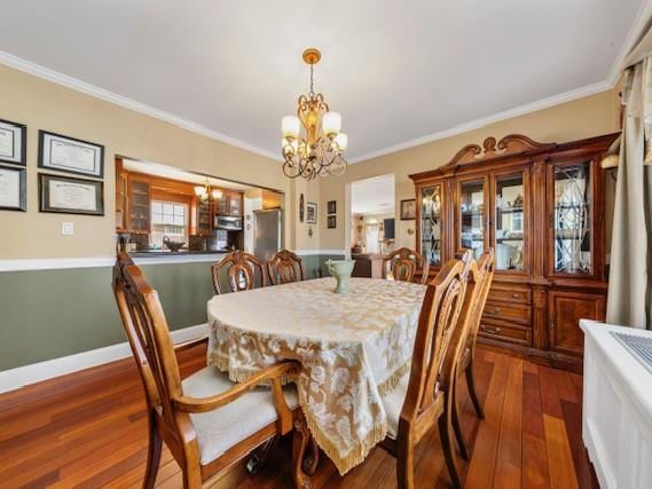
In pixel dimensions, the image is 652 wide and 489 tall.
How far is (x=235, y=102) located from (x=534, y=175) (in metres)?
2.79

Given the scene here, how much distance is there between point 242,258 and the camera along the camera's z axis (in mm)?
2219

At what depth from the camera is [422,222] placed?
3150 millimetres

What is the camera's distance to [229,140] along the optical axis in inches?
128

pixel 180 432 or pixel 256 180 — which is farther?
pixel 256 180

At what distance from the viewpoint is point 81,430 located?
56.6 inches

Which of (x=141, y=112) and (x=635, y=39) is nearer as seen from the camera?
(x=635, y=39)

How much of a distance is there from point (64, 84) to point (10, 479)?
2.64 metres

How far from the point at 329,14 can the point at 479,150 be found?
193 cm

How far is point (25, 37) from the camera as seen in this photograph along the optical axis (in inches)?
64.1

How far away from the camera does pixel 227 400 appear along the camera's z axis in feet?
2.57

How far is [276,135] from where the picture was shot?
325cm

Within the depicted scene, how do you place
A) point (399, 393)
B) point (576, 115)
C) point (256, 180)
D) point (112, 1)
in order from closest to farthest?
point (399, 393) < point (112, 1) < point (576, 115) < point (256, 180)

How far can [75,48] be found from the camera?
68.5 inches

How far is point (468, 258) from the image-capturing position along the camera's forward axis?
1.01m

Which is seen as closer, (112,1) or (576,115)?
(112,1)

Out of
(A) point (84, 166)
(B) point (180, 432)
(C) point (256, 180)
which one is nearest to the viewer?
(B) point (180, 432)

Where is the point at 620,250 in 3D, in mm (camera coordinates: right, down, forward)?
(1753, 34, 1693)

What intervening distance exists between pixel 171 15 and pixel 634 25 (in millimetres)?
2814

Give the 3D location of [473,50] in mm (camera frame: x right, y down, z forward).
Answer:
(1018, -1347, 1905)

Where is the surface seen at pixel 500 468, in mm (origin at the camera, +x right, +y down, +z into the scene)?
(812, 1057, 1297)

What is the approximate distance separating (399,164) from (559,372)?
2.75 meters

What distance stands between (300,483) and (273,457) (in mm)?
327
